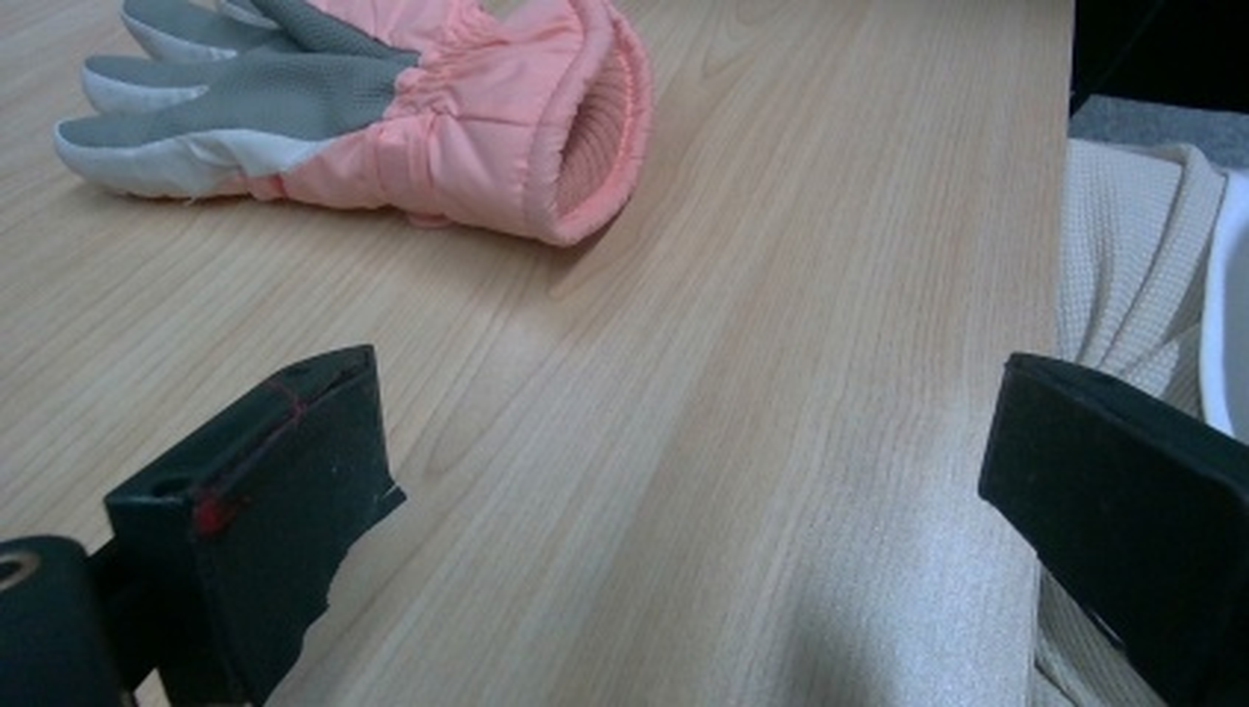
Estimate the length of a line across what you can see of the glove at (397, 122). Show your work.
Real size: about 19.7 cm
Opposite edges: (63, 122), (649, 122)
Size in pixels = 649 - 63 = 586 px
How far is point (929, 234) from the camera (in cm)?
18.8
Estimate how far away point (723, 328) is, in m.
0.17
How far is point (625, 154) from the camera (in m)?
0.19
